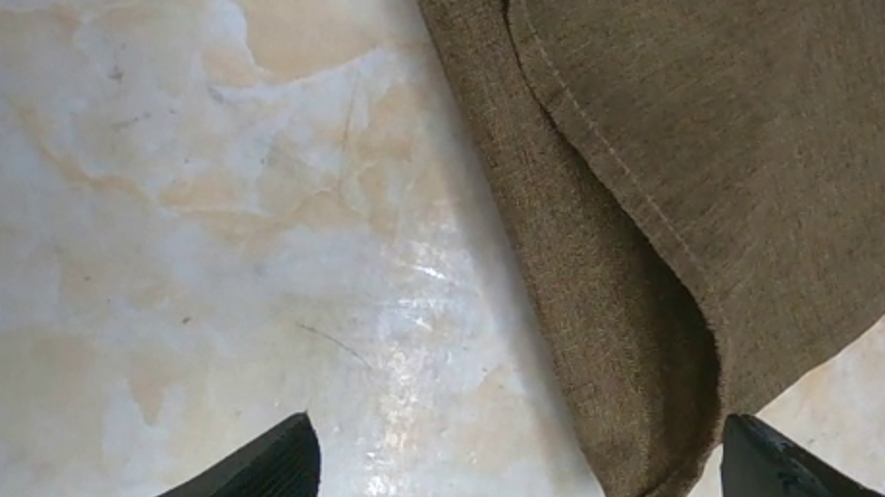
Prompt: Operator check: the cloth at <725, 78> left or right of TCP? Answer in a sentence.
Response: To grasp the cloth at <725, 78>, the jaws have to slide right.

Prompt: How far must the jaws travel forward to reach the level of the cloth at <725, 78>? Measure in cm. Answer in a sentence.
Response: The cloth at <725, 78> lies ahead of the gripper tips, along the gripper axis, by 15.6 centimetres.

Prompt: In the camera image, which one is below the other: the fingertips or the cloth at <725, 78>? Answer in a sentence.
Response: In the camera image, the fingertips are below the cloth at <725, 78>.

